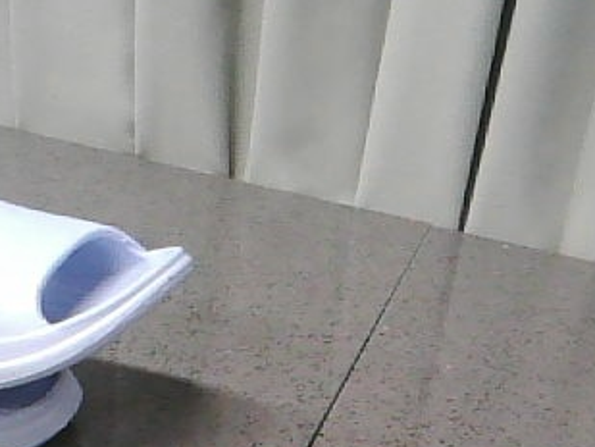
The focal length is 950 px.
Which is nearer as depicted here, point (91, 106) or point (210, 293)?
point (210, 293)

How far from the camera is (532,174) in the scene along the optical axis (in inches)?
29.07

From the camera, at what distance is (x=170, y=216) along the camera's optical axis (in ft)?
2.327

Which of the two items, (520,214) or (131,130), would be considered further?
(131,130)

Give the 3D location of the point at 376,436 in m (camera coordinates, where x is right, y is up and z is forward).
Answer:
(0.040, -0.107, 0.471)

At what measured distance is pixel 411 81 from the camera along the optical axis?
0.743 metres

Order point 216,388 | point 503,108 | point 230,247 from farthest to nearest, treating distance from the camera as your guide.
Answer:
point 503,108, point 230,247, point 216,388

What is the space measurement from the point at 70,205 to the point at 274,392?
283mm

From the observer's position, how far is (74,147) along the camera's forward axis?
2.733 feet

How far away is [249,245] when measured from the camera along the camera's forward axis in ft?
2.222

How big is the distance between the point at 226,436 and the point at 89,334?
4.26 inches

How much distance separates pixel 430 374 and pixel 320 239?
19.3cm

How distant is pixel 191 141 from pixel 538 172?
0.288 metres

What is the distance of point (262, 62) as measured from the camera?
0.772m

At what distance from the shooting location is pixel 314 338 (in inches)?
22.01

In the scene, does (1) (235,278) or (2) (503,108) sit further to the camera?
(2) (503,108)

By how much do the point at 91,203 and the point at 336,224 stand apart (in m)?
0.188

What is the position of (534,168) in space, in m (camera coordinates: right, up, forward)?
(0.182, 0.042, 0.737)

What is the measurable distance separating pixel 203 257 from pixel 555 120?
0.287 metres

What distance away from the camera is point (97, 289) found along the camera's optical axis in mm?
407

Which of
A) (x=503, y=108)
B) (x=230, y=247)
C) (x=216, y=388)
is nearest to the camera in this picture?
(x=216, y=388)

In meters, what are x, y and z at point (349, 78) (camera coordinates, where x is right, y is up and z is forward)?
(0.042, 0.116, 0.773)

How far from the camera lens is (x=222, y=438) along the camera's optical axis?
45.2 centimetres
